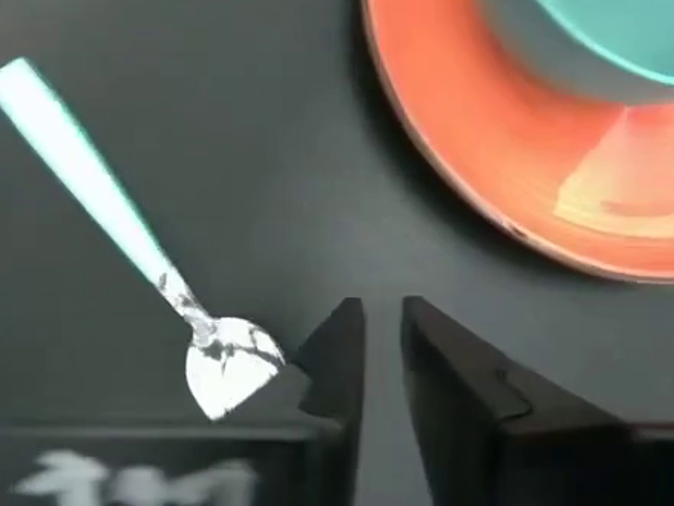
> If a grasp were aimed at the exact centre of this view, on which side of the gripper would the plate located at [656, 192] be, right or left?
Right.
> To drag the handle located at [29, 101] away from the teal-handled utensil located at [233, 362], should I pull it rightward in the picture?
No.
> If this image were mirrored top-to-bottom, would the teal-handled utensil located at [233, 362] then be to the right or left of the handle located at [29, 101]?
Right.
